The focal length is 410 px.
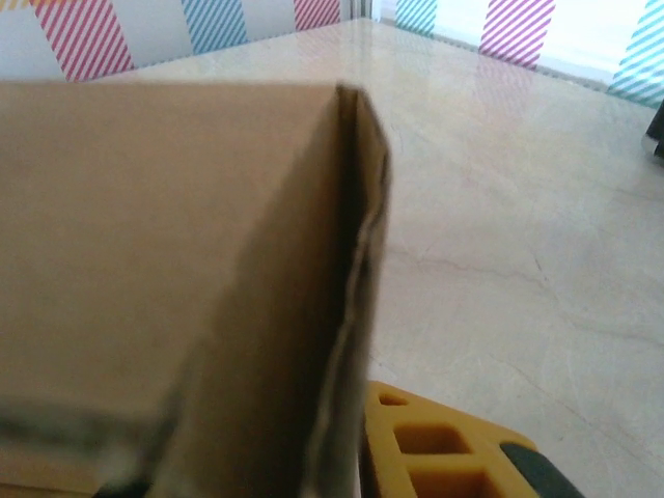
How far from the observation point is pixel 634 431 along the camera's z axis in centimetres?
16.4

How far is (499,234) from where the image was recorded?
0.255 m

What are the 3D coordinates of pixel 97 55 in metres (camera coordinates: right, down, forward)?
(-0.304, -0.258, 0.534)

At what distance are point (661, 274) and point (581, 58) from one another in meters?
0.321

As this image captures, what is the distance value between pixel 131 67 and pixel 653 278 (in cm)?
62.6

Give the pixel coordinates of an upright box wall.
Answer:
(156, 259)

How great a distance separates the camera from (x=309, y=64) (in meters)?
0.500

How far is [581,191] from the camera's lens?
28.5cm

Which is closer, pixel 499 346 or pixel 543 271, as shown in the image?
pixel 499 346

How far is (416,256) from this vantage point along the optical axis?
0.800 feet

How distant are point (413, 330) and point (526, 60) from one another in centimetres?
44.0

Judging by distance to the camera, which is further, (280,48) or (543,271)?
(280,48)

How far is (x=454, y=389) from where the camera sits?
7.11 inches

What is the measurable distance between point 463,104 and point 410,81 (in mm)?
76

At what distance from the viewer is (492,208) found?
27.6 cm

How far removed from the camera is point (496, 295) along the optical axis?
0.219 m

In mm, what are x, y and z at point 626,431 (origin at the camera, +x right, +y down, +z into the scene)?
(121, 73, 164)
